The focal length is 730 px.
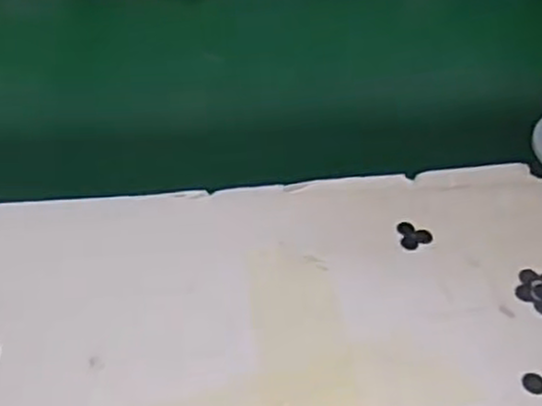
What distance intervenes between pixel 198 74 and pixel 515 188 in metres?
0.890

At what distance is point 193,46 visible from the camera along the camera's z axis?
4.125 ft

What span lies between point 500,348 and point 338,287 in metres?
0.080

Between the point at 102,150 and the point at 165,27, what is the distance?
0.841 feet

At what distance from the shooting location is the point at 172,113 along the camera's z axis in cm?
129.4

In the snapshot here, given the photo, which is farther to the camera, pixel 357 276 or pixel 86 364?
pixel 357 276

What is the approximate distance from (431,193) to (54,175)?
1000mm

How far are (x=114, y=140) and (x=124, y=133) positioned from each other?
0.079 feet

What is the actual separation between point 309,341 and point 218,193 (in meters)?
0.109

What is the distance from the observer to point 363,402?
0.348 metres

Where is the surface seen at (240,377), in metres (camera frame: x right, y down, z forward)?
(-0.015, 0.080, 0.351)

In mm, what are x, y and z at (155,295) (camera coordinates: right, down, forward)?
(-60, 47, 375)

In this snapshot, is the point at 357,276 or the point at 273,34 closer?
the point at 357,276

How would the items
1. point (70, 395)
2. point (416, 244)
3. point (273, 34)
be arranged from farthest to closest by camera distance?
point (273, 34), point (416, 244), point (70, 395)

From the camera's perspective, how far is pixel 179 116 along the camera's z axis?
4.244ft

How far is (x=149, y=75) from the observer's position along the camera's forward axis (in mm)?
1280

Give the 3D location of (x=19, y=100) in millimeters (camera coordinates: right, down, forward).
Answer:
(-476, -192, 1324)

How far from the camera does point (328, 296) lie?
387 millimetres

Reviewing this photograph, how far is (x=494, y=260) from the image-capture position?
0.417 metres

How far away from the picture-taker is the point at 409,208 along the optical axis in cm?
43.6

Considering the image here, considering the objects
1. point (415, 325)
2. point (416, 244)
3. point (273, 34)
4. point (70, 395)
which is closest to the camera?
point (70, 395)

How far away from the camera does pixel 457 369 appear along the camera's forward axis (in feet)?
1.201
